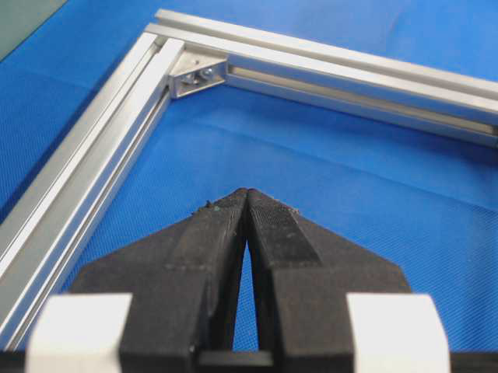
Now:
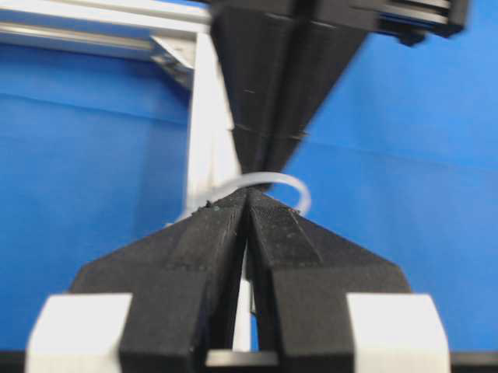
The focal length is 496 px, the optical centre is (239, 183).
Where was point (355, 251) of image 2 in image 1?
on the gripper
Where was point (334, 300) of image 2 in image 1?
on the gripper
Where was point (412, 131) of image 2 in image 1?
out of view
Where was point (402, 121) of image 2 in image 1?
out of view
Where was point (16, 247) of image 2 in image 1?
hidden
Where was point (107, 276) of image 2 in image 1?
on the gripper
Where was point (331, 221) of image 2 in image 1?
out of view
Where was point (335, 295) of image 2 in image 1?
on the gripper
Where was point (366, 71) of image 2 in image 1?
out of view
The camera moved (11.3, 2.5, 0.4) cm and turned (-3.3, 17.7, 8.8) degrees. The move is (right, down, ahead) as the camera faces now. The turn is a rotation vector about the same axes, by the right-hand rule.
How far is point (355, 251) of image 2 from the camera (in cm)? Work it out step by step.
Same point in image 1: it moves with the camera, so can't triangulate
Depth by eye ≈ 8.3 cm
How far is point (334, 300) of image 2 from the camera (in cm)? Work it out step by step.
Same point in image 1: it moves with the camera, so can't triangulate
Depth by eye ≈ 6.8 cm
